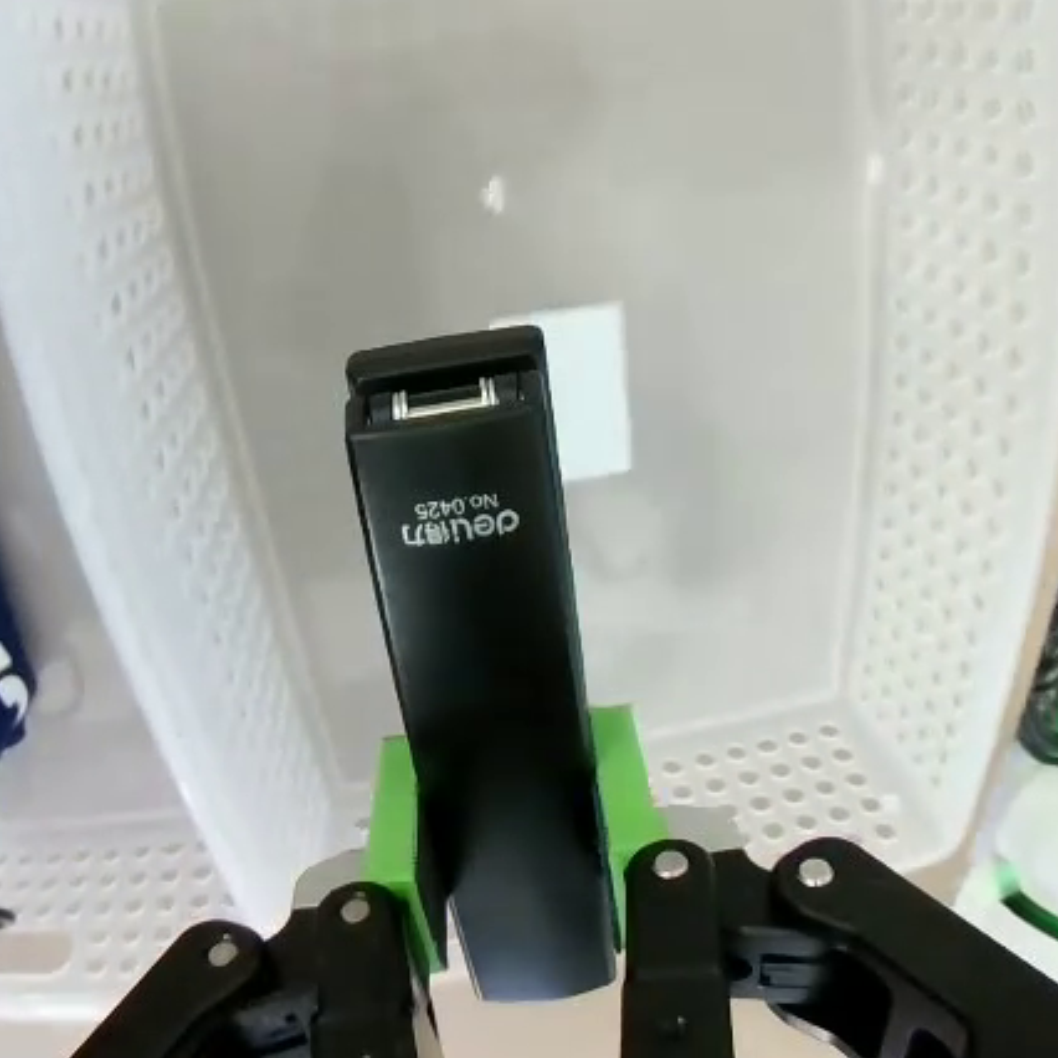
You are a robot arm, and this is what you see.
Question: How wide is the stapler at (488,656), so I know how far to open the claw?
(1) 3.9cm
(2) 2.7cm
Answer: 2

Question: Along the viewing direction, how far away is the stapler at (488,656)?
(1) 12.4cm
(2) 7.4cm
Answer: 1

